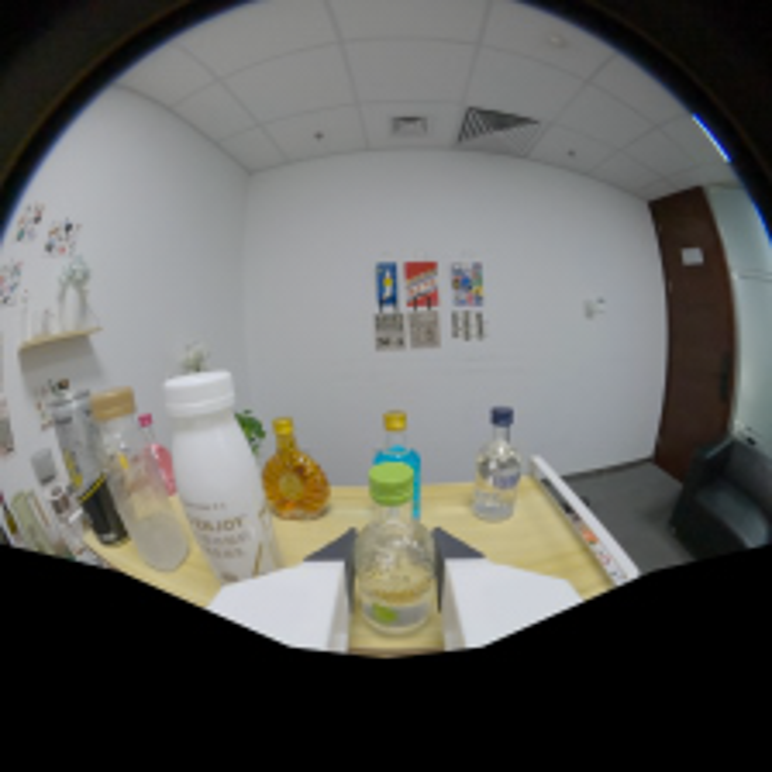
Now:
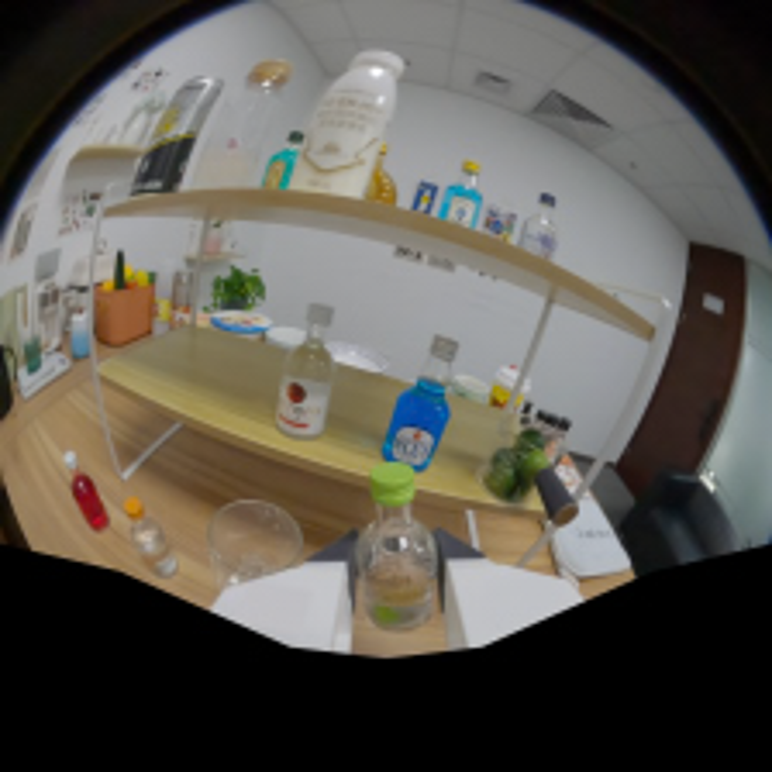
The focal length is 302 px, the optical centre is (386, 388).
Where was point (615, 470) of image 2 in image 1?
[654, 463]
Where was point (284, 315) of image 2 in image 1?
hidden
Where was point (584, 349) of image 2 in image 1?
[588, 367]
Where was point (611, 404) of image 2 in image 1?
[631, 405]
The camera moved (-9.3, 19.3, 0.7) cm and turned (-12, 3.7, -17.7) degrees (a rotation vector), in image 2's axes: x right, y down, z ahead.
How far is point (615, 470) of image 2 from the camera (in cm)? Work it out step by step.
Match in image 1: (654, 463)
Lens distortion: too large to triangulate
Depth ≈ 225.0 cm
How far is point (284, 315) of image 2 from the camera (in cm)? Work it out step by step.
Match in image 1: hidden, so can't triangulate
Depth ≈ 198.9 cm
